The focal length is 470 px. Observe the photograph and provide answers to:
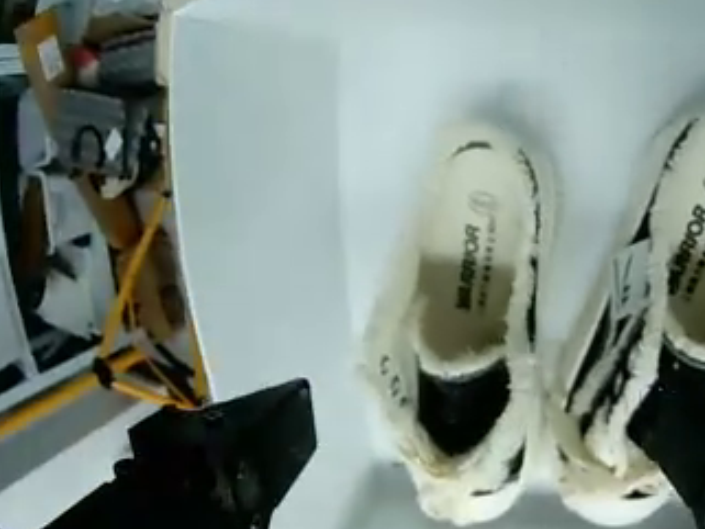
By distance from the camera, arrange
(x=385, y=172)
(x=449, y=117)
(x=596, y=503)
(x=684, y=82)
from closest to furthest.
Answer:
(x=684, y=82) → (x=596, y=503) → (x=449, y=117) → (x=385, y=172)

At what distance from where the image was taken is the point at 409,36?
0.256 meters

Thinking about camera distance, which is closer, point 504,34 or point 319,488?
point 504,34

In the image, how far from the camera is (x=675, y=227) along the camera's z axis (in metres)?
0.192

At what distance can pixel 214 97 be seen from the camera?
0.205m

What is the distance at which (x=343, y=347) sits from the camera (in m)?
0.331

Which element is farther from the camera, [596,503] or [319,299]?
[319,299]

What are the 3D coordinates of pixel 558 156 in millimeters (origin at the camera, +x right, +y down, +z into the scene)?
(113, -60, 234)

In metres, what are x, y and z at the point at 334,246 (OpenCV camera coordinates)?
(-0.012, -0.011, 0.311)

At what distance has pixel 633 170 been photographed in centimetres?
21.5

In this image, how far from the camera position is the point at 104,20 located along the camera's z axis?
1328mm

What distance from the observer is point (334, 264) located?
0.313 meters

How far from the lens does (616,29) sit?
196mm

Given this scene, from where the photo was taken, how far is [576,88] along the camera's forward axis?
8.59 inches

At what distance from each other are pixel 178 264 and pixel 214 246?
1.579 metres

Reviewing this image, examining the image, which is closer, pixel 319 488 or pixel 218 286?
pixel 218 286

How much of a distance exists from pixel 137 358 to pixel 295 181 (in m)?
1.744

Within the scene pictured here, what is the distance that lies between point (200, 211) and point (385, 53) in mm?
151

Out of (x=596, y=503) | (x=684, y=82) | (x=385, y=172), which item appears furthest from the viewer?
(x=385, y=172)

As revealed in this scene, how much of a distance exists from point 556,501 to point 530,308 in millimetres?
196

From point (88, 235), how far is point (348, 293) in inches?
74.31

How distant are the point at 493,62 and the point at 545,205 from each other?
8.8cm

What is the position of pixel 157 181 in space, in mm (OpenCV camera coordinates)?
(-672, -258, 1453)
